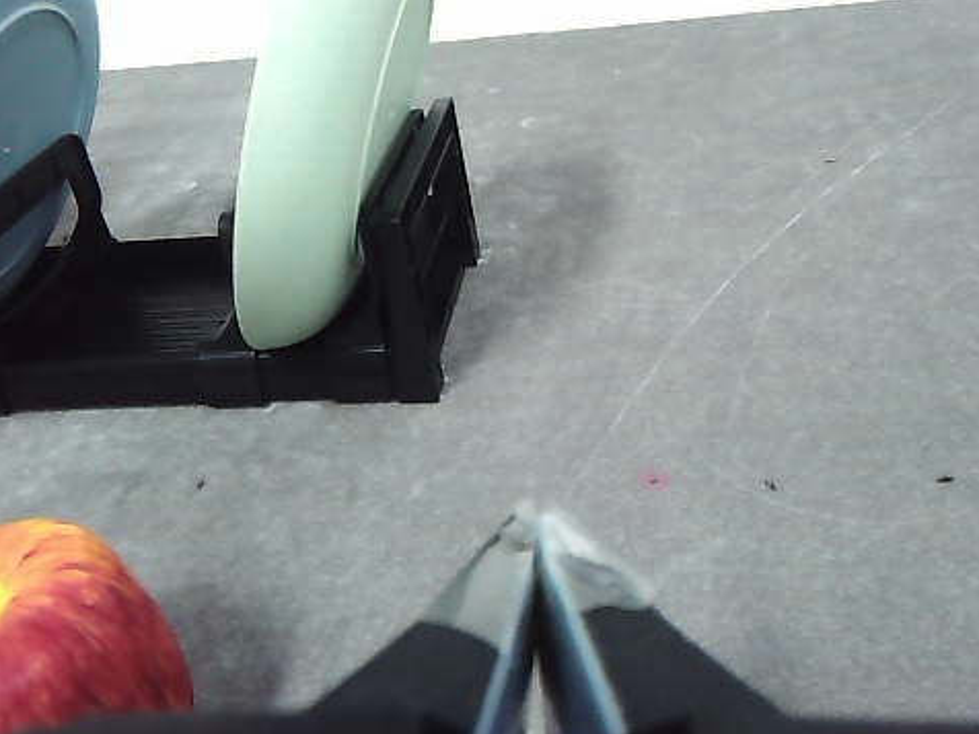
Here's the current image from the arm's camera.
1. Where is the apple vertically relative to where my hand is pointing, in the wrist camera image? [millimetres] A rough figure will do. Answer in JSON. Use signs: + is up.
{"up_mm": -53}
2. Project the fingertip-to-apple vector onto the approach axis: how long is it? [millimetres] A rough figure will do. Answer in JSON.
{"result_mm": 48}
3. Compute the lateral displacement of the apple from the center of the fingertips. [millimetres] A rough figure will do. Answer in JSON. Positive means right.
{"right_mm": -109}
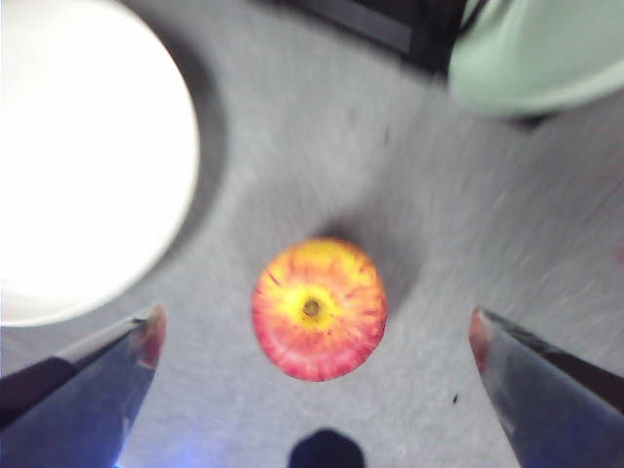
4. Project the fingertip-to-apple vector onto the approach axis: how long is it? [millimetres] A rough figure will do. Answer in JSON.
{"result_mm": 67}
